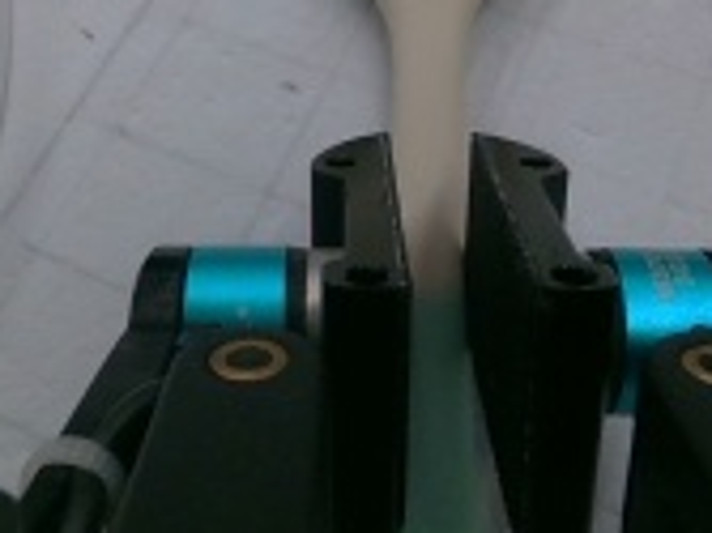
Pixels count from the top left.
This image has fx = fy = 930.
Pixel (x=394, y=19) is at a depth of 11.6 centimeters.
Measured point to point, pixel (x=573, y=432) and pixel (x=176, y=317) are 3.4 centimeters apart.
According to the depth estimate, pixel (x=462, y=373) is 9.4 centimeters from the camera.
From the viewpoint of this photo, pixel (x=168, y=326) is 7.8 centimeters away.
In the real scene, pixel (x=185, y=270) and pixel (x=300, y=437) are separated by 2.3 centimeters, point to point.
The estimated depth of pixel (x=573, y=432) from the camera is 7.7 centimeters.
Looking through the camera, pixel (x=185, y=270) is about 7.9 centimeters away.
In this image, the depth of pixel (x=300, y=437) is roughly 6.2 centimeters.
